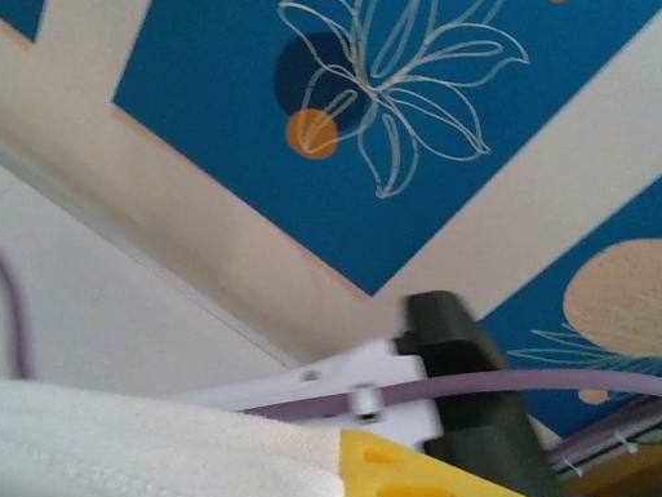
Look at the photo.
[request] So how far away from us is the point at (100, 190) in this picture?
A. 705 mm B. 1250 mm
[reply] A
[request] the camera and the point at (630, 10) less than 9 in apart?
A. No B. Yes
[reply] A
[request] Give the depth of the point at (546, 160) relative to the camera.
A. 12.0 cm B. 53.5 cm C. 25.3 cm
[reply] B
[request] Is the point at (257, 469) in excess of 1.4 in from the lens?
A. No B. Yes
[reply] B
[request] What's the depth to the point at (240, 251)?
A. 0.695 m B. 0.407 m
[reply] A
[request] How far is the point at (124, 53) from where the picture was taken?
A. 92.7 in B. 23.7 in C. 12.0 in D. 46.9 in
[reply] B
